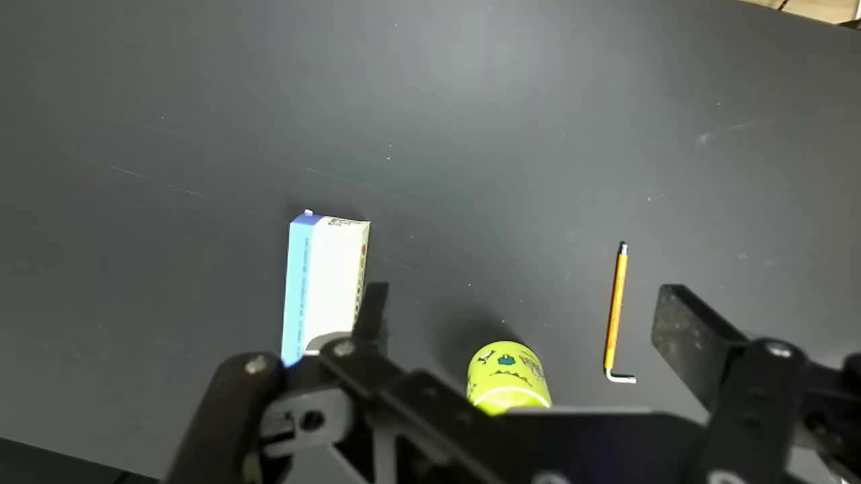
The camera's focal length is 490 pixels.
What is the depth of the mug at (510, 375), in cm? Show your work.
Physical size ≈ 7.9 cm
Edge pixels: (467, 382), (543, 371)
Size in the image = √((543 − 467)² + (382 − 371)²) = 77 px
Depth = focal length × physical size / size in the image = 490 × 7.9 / 77 = 50.3 cm
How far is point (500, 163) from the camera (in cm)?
49.5
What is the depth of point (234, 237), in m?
0.540
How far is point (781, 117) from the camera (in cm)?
46.1
